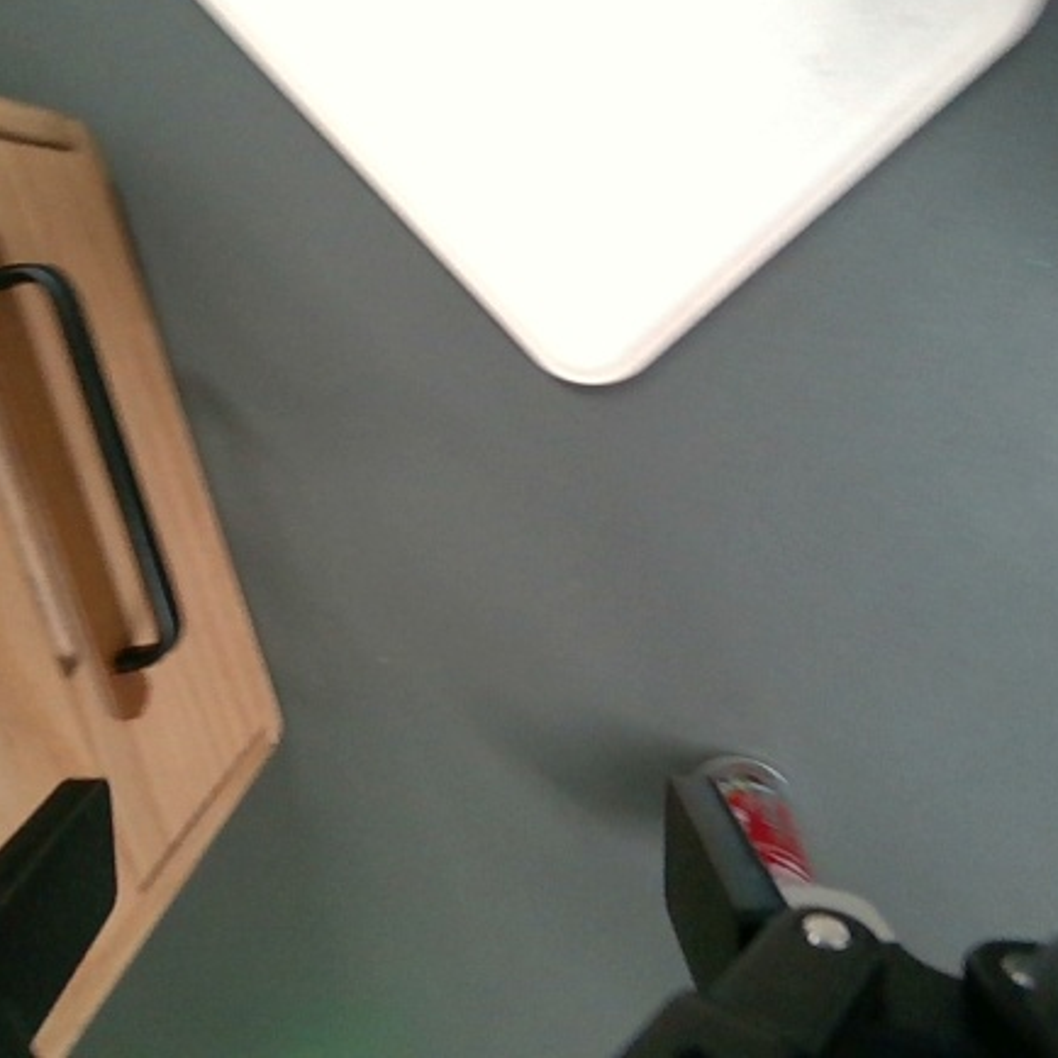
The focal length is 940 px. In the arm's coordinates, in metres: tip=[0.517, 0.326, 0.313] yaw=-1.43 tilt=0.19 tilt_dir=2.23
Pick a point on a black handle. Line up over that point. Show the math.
Black handle: pixel (137, 656)
Where the gripper would land: (529, 435)
Gap right in the picture: about -0.150 m
Gap up in the picture: about -0.070 m
Picture right, in the arm's axes = (cos(yaw), sin(yaw)) = (cos(-1.43), sin(-1.43)) = (0.140, -0.990)
Picture up, in the arm's axes = (-sin(yaw), cos(yaw)) = (0.990, 0.140)
Move = gap right * picture right + gap up * picture up = -0.150 * (0.140, -0.990) + (-0.070) * (0.990, 0.140) = (-0.090, 0.139) m
Goal = tip + move = (0.517, 0.326) + (-0.090, 0.139) = (0.427, 0.465) m
Length of the move = sqrt((-0.090)^2 + 0.139^2) = 0.166 m
Already lined up (within 0.02 m)? 0.166 >= 0.02, so no
